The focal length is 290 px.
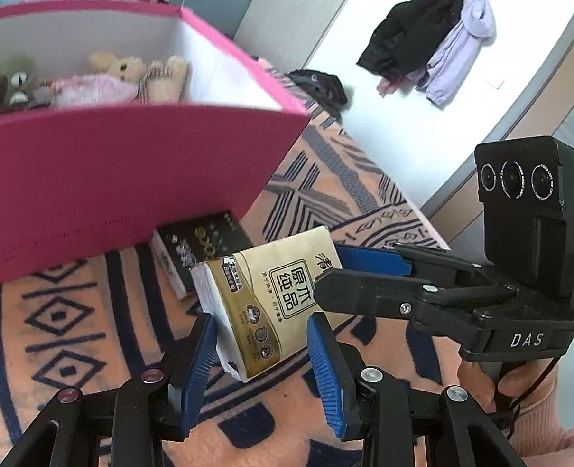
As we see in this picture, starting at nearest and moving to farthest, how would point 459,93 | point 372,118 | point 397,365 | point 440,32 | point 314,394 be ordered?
1. point 314,394
2. point 397,365
3. point 440,32
4. point 459,93
5. point 372,118

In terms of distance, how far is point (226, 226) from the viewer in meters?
0.199

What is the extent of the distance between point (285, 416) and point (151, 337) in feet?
0.307

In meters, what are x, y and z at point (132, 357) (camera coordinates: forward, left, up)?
(0.131, 0.082, -0.067)

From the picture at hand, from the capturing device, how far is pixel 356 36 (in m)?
1.419

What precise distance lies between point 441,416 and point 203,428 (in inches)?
4.75

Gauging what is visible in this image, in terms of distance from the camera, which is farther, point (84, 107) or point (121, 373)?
point (121, 373)

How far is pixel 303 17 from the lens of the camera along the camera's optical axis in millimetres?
1598

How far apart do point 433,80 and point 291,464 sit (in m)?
1.489

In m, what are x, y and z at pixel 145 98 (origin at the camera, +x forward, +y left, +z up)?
(0.234, 0.131, 0.131)

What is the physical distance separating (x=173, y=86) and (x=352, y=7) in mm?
1746

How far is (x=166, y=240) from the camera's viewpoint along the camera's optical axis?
16.7cm

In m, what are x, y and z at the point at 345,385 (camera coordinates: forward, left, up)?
(0.075, -0.018, -0.043)

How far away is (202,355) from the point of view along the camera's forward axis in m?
0.089

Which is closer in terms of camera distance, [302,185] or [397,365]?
[397,365]

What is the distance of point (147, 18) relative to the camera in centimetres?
22.6

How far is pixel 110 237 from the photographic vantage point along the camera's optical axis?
5.89 inches

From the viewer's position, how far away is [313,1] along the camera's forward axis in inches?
59.35

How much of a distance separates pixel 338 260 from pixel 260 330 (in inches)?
2.33

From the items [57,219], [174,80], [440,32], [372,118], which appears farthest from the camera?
[372,118]

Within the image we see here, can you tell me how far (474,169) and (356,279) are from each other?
1417 mm

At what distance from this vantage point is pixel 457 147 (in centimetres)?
121.6

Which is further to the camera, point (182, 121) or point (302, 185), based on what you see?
point (302, 185)
